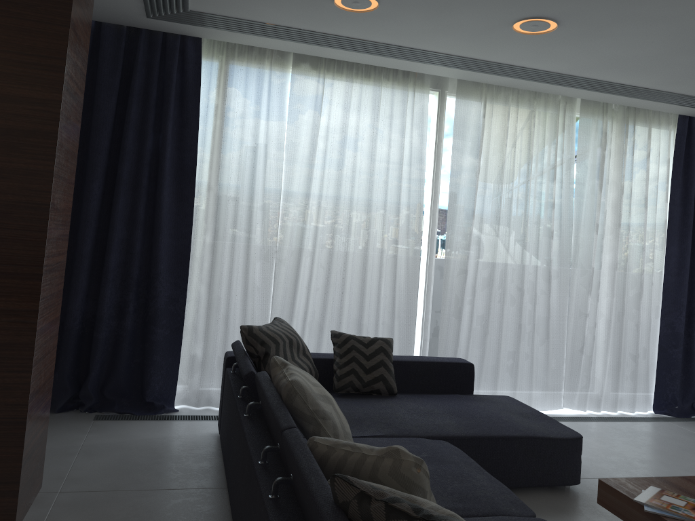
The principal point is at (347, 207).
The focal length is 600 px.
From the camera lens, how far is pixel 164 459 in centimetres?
319

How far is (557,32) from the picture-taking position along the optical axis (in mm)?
3503

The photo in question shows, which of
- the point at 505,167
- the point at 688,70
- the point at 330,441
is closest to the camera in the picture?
the point at 330,441

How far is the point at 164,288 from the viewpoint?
4.04 m

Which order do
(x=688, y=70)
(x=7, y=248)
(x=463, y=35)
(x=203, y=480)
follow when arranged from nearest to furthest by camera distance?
1. (x=7, y=248)
2. (x=203, y=480)
3. (x=463, y=35)
4. (x=688, y=70)

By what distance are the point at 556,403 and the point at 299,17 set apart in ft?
11.7

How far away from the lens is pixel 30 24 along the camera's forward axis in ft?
7.85

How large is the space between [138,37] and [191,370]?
2.32 metres

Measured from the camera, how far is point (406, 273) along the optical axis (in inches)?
180

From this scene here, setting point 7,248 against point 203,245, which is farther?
point 203,245

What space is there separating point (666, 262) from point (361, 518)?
15.2ft

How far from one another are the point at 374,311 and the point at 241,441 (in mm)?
2141

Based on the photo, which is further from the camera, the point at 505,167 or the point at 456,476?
the point at 505,167

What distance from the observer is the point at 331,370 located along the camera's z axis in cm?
373

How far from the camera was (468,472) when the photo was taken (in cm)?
252

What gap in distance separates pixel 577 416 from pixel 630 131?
2.40m

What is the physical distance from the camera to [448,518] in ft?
4.09

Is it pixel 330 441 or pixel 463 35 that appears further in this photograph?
pixel 463 35

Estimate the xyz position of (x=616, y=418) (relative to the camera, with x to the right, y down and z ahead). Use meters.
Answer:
(2.15, 1.69, 4.79)

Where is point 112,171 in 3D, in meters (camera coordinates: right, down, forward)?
(-1.59, -0.24, 4.04)

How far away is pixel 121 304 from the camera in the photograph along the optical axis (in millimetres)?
3986

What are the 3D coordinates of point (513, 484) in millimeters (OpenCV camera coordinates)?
(858, 1437, 3100)

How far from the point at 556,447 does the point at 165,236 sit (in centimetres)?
272
